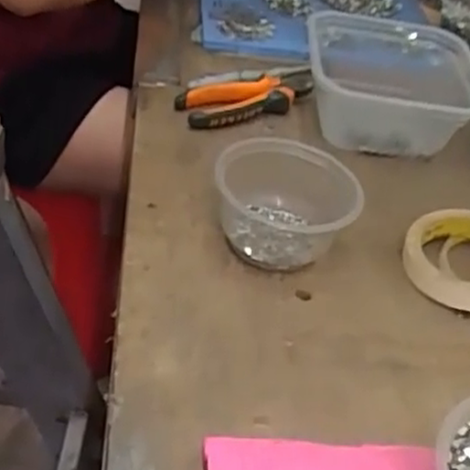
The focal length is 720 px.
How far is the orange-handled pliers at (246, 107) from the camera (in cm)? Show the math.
Opposite edges: (175, 110), (313, 87)
Actual size parallel to the image plane ~ 14.3 cm
Size in the image = sqrt((313 - 175)**2 + (110 - 87)**2) = 140 px
Depth = focal length * actual size / size in the image = 720 * 14.3 / 140 = 73.5 cm
